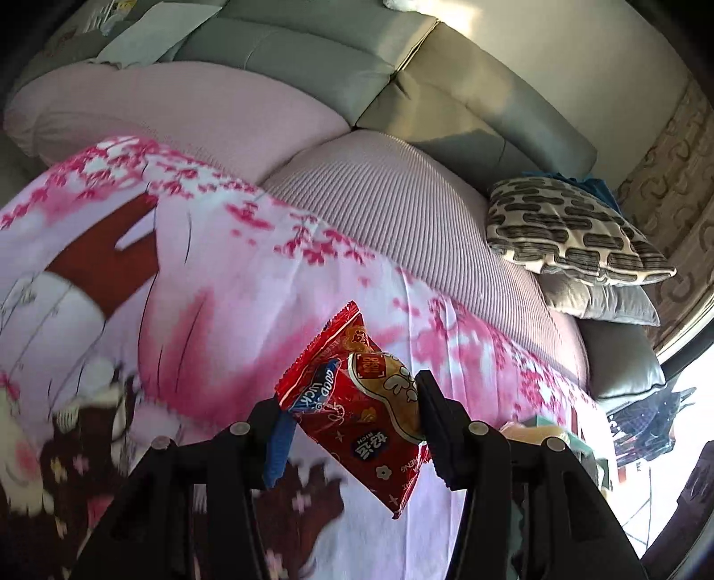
At what distance from the camera does the red snack packet at <357, 401> appear? Tell me briefly.

9.6 cm, roughly.

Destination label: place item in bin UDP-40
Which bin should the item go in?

The item should go in bin UDP-40.

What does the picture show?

A black two-fingered gripper is in front of a sofa with cushions and a pink and white patterned cloth, with a small shiny packet between its fingers.

How far is it from pixel <518, 132> over to the red snack packet at <357, 401>? Tell me briefly.

Approximately 96.2 cm.

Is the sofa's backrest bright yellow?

No, the sofa's backrest is grey.

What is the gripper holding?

It is holding a shiny red snack packet with "Good Luck" printed on it.

Range to pixel <386, 467>? Tell me briefly.

Maybe 9.1 cm.

How much distance separates the camera from pixel <396, 221>? Tell me briefly.

Close to 33.9 cm.

